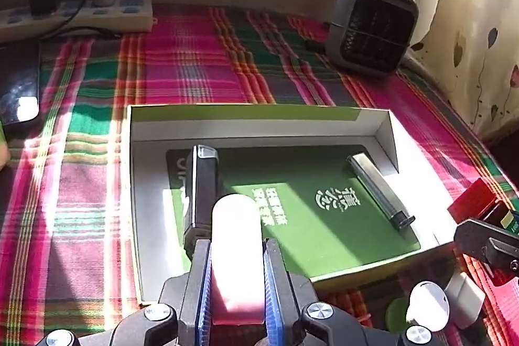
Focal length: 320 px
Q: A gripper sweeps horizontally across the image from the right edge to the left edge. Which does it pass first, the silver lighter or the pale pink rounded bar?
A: the silver lighter
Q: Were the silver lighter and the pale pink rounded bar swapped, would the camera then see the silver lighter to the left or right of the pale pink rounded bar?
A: left
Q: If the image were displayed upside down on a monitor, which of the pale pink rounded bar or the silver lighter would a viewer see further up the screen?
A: the pale pink rounded bar
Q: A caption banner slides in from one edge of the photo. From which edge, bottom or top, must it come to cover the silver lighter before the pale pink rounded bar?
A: top
